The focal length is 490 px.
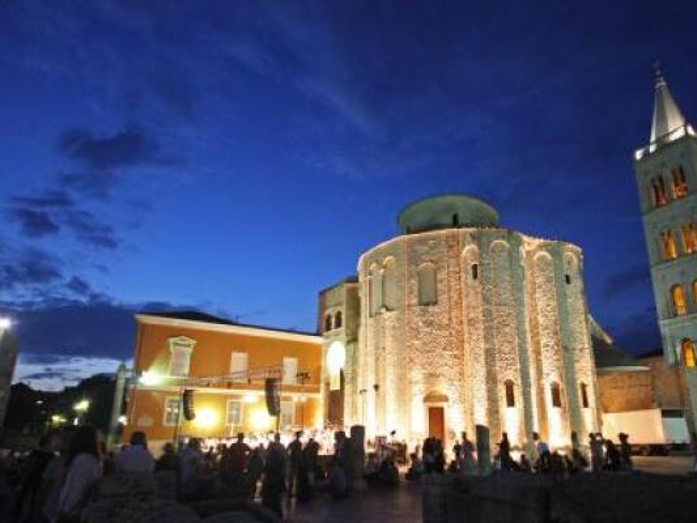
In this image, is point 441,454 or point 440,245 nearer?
point 441,454

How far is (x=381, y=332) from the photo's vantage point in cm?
2771

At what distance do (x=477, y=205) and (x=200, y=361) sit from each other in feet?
64.0

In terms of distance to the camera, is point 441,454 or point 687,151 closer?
point 441,454

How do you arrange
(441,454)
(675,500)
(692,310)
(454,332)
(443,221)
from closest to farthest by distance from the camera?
(675,500), (441,454), (454,332), (443,221), (692,310)

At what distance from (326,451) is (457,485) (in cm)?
1892

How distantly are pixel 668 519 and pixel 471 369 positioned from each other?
21.5 metres

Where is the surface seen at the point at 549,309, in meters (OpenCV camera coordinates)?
(10.93, 2.60, 27.04)

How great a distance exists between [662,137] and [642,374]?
2588 centimetres

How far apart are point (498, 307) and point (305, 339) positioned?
46.5 feet

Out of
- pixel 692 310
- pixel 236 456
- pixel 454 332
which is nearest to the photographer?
pixel 236 456

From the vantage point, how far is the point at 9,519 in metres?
8.28

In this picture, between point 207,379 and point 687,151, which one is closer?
point 207,379

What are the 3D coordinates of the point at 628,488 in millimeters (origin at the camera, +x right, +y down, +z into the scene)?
(2263, 1838, 4048)

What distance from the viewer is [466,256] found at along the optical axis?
2658 cm

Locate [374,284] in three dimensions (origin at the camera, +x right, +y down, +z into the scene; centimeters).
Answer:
(155, 137, 2934)

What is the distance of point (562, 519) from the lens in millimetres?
4439

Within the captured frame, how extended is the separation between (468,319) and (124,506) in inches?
897

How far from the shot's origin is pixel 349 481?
13552mm

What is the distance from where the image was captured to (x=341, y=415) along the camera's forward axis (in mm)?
31655

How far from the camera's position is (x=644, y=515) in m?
3.78

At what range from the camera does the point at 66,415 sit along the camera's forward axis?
62058 millimetres

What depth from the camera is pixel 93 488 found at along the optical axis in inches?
179
